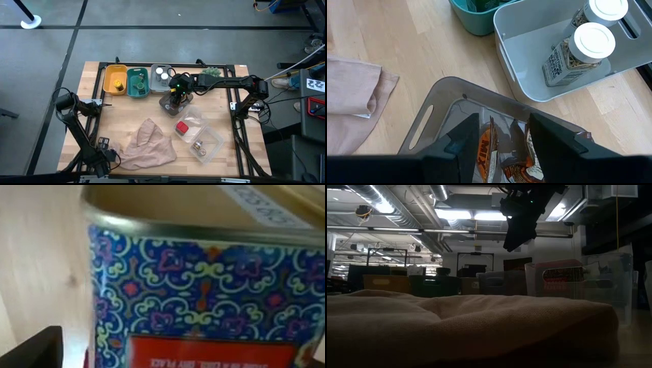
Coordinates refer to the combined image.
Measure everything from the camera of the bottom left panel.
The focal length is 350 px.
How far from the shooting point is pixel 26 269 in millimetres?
123

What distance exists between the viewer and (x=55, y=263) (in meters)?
0.123

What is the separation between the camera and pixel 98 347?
6.3 centimetres

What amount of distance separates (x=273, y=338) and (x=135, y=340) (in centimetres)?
2.5

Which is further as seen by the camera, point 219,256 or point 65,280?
point 65,280

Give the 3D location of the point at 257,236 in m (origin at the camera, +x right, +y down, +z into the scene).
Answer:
(0.014, -0.006, 0.056)

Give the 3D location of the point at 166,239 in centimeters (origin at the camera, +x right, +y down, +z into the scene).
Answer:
(0.0, -0.6, 5.4)

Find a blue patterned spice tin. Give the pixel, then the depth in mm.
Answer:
(211, 301), 60 mm

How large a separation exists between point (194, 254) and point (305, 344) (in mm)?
28

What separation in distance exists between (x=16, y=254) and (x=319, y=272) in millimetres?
98

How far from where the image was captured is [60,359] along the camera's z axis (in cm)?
9.8

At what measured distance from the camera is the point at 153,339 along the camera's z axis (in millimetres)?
62

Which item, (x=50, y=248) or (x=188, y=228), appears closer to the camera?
(x=188, y=228)

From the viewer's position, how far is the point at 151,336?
0.062 metres

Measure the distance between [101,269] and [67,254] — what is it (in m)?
0.071

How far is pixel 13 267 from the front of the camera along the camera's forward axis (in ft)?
0.400

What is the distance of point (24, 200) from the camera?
111 millimetres
